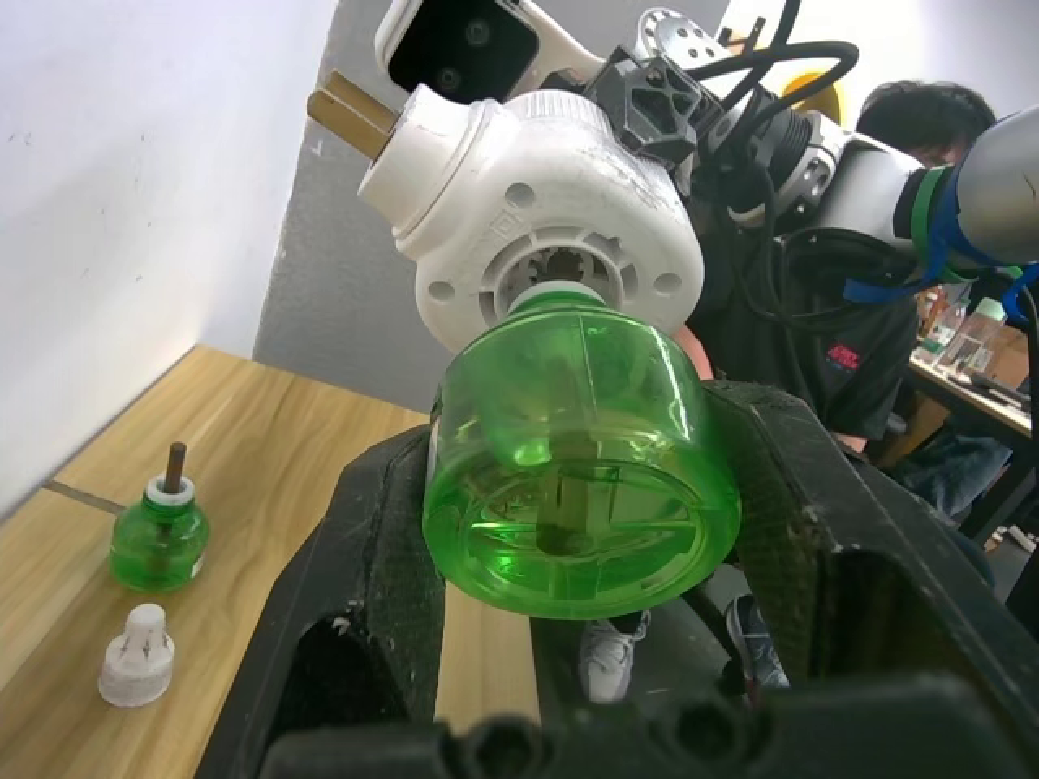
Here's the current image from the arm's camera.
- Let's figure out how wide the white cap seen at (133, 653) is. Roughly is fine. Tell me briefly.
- Just about 3 centimetres.
